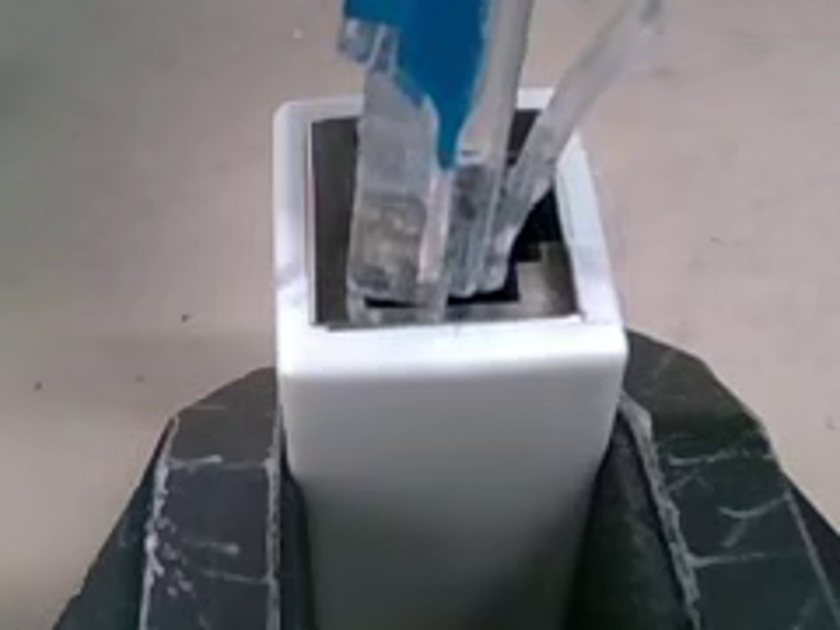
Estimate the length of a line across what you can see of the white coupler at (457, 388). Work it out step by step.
Actual size ≈ 1.8 cm
Opposite edges: (281, 388), (621, 388)
Apparent size = 621 - 281 = 340 px
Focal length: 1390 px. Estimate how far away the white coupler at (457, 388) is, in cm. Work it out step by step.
Distance = focal length · actual size / apparent size = 1390 · 1.8 / 340 = 7.4 cm
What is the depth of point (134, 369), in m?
0.108
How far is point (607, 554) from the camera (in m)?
0.076
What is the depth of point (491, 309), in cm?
7.6
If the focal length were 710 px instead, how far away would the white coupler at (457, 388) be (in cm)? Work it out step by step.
Distance = focal length · actual size / apparent size = 710 · 1.8 / 340 = 3.8 cm
